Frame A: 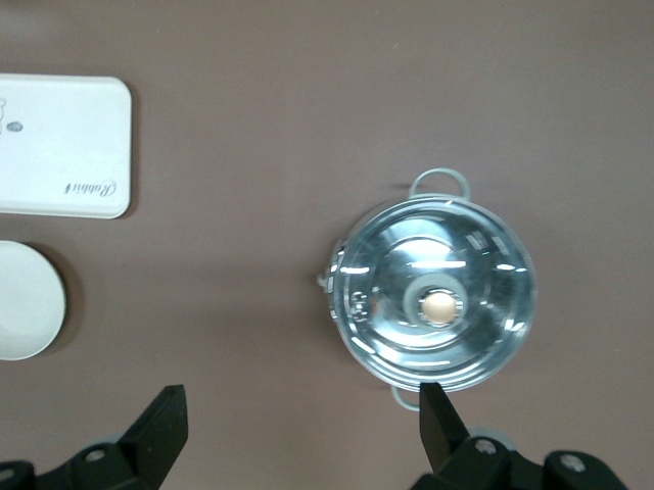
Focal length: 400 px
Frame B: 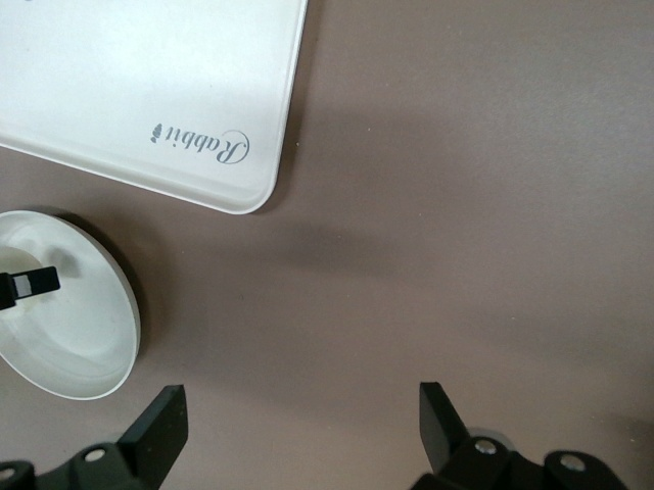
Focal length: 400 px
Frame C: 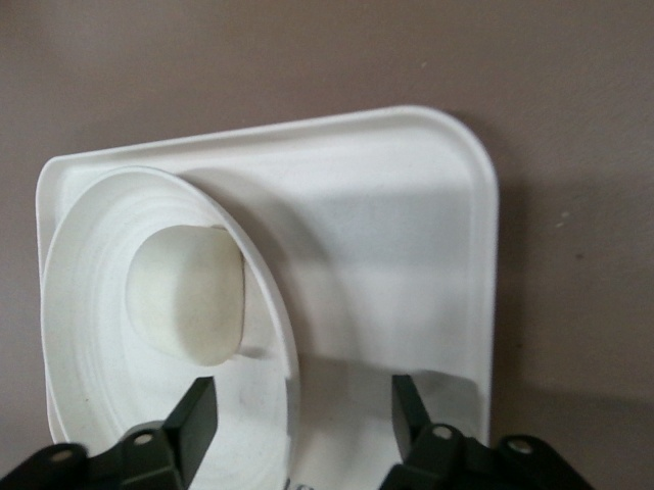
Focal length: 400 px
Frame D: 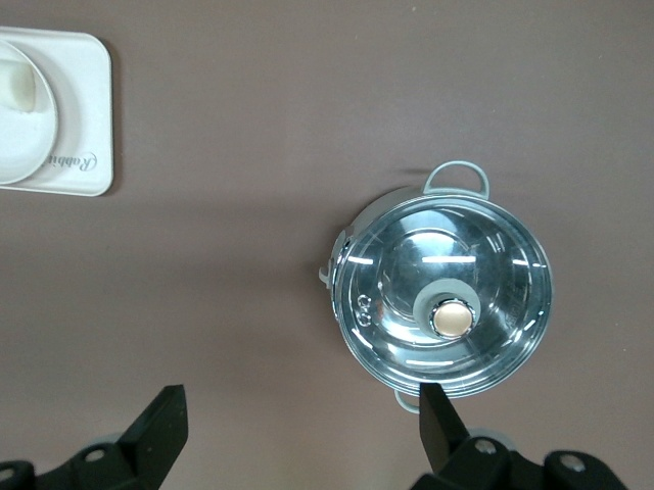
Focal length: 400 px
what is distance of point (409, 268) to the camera approx. 20.7 inches
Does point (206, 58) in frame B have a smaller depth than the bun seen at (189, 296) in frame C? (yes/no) no
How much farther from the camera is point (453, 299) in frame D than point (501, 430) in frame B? 2.9 inches
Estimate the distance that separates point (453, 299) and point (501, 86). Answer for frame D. approx. 12.1 inches
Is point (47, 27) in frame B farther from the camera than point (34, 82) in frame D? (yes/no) no
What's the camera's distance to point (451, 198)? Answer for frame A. approx. 18.4 inches
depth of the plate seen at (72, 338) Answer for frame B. approx. 16.2 inches
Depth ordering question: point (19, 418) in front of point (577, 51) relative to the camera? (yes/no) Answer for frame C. no
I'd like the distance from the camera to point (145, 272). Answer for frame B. approx. 14.4 inches
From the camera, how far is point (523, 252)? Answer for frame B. approx. 10.8 inches
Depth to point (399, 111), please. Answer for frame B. approx. 10.6 inches
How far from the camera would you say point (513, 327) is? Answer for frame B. approx. 11.4 inches
